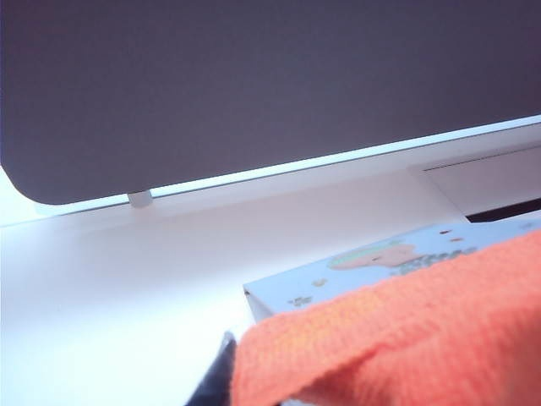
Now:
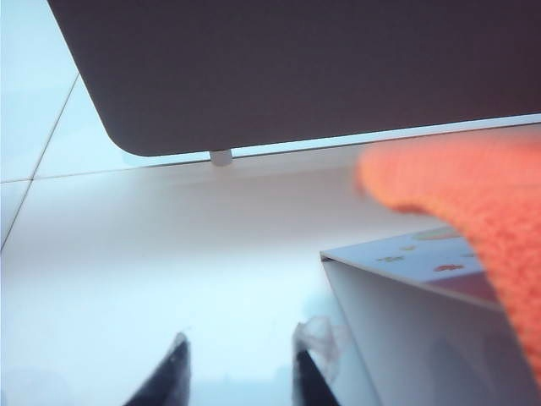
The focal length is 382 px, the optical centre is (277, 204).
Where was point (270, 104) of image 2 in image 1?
[183, 143]
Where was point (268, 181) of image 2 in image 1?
[190, 218]
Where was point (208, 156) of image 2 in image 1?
[126, 199]
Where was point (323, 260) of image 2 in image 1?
[246, 292]
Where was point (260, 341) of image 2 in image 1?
[185, 384]
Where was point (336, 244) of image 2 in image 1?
[258, 274]
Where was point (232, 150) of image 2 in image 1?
[151, 191]
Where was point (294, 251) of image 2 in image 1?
[218, 286]
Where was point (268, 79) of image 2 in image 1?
[178, 120]
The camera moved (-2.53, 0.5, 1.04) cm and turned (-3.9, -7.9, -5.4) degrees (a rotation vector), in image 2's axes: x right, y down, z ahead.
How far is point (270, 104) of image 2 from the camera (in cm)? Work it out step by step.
Match in image 1: (183, 143)
Lens distortion: small
Without the rotation = (183, 143) rotated by (3.9, 7.9, 5.4) degrees = (244, 112)
Parallax in x = 244 - 270 = -26 px
Pixels from centre = 244 - 277 = -33 px
Depth = (focal length × move right - pixels from centre × move ahead) / parallax = (382 × (-2.53) - (-33) × 1.04) / (-26) = (-966.46 - (-34.32)) / (-26) = -932.14 / (-26) = 35.9 cm
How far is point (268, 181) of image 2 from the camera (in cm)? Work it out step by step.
Match in image 1: (190, 218)
Lens distortion: small
Without the rotation = (190, 218) rotated by (3.9, 7.9, 5.4) degrees = (244, 186)
Parallax in x = 244 - 268 = -24 px
Pixels from centre = 244 - 277 = -33 px
Depth = (focal length × move right - pixels from centre × move ahead) / parallax = (382 × (-2.53) - (-33) × 1.04) / (-24) = (-966.46 - (-34.32)) / (-24) = -932.14 / (-24) = 38.8 cm
